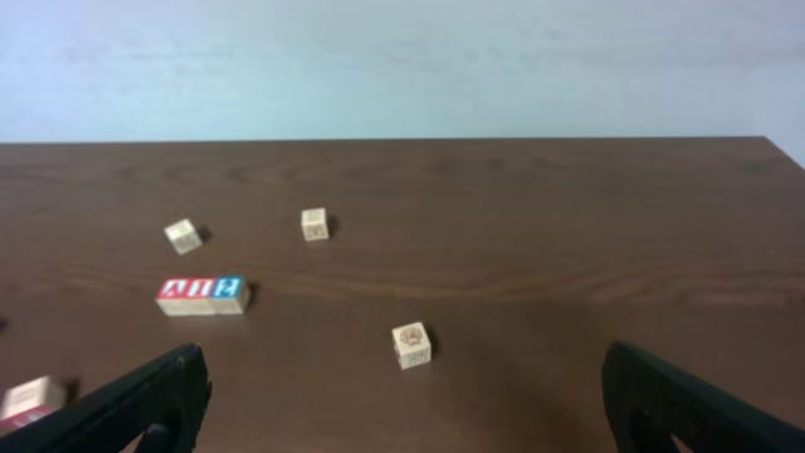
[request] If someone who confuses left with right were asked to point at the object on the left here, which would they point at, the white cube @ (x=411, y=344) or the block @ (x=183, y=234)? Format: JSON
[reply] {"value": "the white cube"}
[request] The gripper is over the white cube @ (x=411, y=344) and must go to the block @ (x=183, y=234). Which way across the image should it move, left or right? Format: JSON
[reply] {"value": "left"}
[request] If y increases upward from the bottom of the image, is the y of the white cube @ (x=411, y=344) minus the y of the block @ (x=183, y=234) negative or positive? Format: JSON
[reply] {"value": "negative"}
